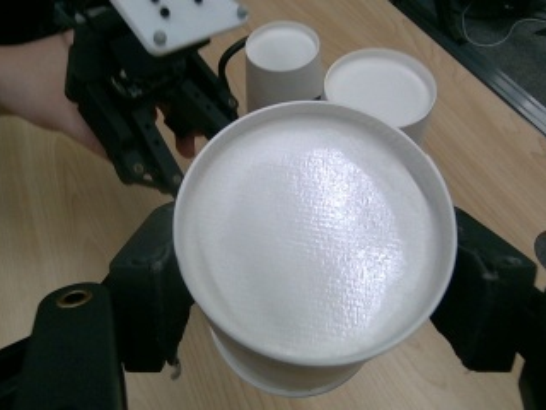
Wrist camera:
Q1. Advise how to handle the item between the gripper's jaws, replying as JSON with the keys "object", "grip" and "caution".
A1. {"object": "white cup", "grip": "gentle, even pressure on both sides", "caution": "avoid squeezing hard enough to crush it"}

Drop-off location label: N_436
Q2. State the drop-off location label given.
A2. N_436

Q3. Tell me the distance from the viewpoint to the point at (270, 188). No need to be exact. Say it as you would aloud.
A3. eight centimetres

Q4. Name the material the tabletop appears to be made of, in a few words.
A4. Wood or wood-effect laminate

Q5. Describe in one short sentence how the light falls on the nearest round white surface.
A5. Light reflects off it as a bright, glossy patch toward the right of its centre.

